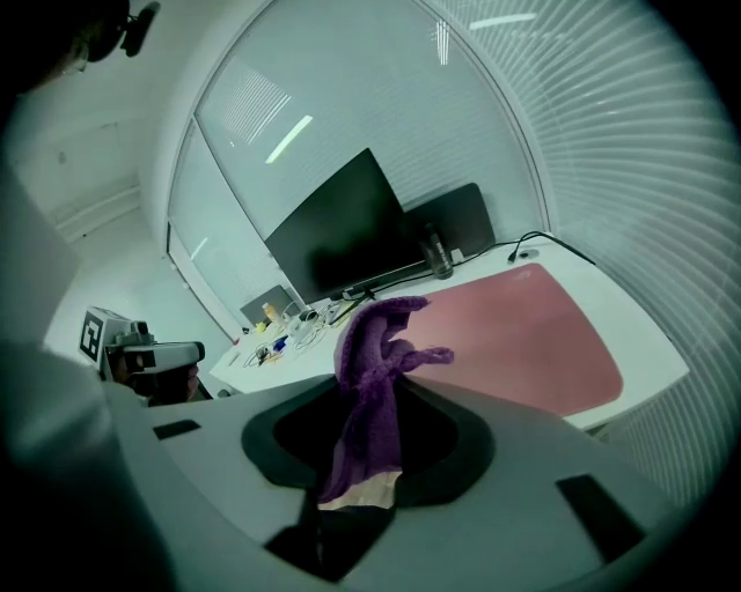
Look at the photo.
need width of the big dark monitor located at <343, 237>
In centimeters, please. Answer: 33.8
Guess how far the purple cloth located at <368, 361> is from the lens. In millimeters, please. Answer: 81
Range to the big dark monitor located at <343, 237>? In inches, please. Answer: 21.7
